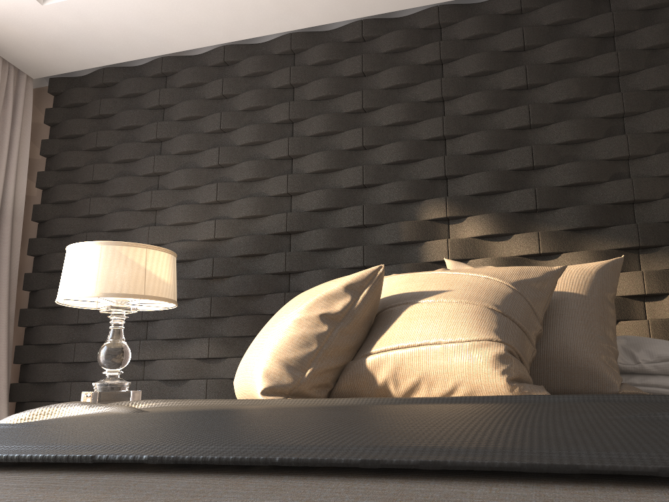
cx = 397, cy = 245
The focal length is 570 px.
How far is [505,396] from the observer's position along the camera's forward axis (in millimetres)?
1114

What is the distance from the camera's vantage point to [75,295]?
222 centimetres

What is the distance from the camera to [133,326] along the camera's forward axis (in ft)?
9.77

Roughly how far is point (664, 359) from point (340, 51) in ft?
6.92

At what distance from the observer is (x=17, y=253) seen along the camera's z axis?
10.7 ft

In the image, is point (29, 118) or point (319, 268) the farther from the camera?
point (29, 118)

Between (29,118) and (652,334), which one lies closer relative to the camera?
(652,334)

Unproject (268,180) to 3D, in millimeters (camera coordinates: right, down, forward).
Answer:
(-662, -333, 2941)

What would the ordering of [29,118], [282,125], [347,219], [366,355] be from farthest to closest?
[29,118] > [282,125] > [347,219] > [366,355]

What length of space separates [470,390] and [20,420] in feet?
3.31

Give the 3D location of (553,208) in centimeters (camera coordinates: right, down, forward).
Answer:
(68, -16, 251)

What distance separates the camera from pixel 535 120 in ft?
8.54

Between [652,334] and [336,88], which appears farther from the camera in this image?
[336,88]

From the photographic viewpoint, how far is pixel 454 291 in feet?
5.16

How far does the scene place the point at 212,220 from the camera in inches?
116

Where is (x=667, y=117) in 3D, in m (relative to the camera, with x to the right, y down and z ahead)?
(1.15, -0.54, 2.45)

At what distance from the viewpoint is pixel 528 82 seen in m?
2.65

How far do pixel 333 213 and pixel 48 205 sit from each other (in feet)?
5.74

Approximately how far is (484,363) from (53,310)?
2.73 m

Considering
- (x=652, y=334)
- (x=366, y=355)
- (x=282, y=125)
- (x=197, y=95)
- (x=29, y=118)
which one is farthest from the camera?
(x=29, y=118)

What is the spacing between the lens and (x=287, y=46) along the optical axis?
120 inches

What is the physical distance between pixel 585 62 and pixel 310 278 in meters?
1.62

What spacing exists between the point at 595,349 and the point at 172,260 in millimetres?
1750
